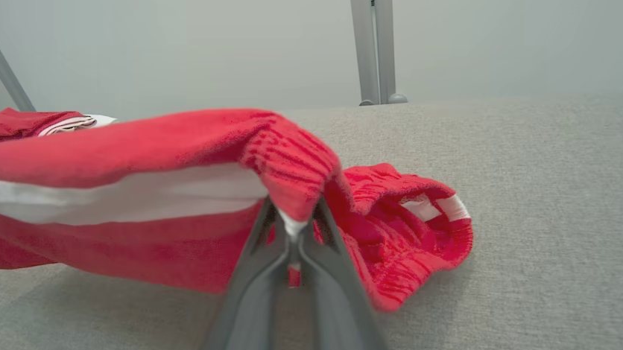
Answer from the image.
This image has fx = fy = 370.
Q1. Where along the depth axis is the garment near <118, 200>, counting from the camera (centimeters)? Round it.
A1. Around 13cm

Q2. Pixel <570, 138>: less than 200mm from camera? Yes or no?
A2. No

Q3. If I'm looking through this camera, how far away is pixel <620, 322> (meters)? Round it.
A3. Around 0.20m

